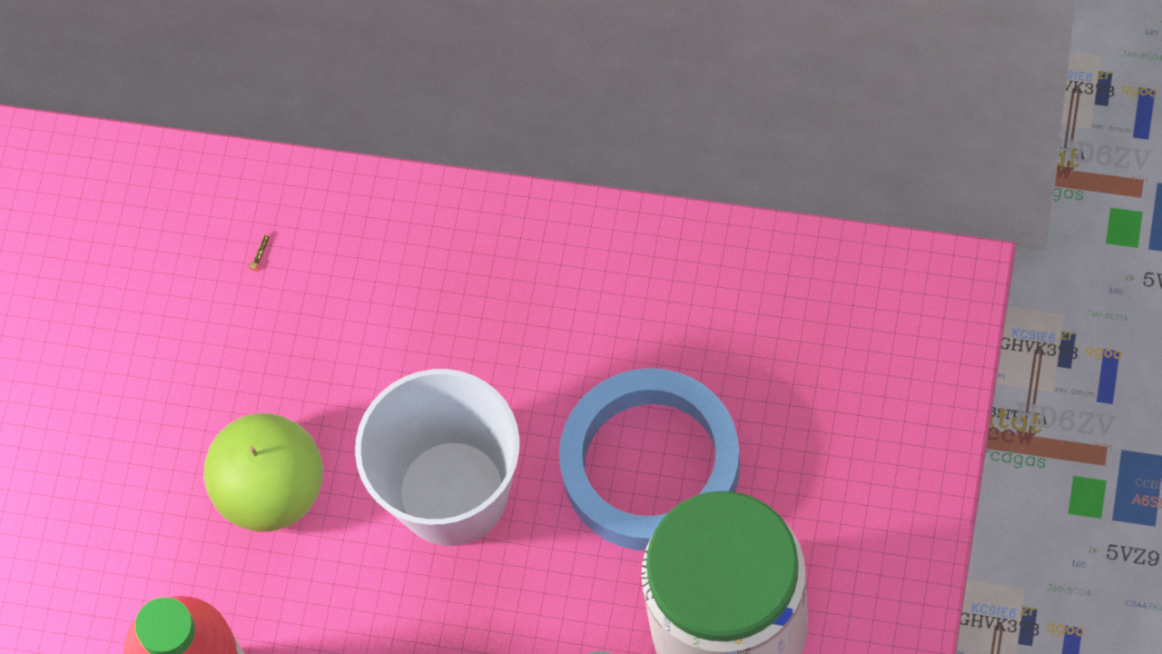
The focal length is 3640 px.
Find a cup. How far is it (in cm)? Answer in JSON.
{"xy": [439, 454], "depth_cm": 209.6}
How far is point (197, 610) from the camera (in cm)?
195.2
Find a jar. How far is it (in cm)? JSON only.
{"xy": [725, 579], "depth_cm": 193.5}
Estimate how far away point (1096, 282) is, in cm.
292.9
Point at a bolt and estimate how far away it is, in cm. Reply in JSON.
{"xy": [258, 256], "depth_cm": 214.9}
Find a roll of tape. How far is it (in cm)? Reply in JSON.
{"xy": [618, 401], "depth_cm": 208.5}
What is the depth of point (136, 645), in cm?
194.4
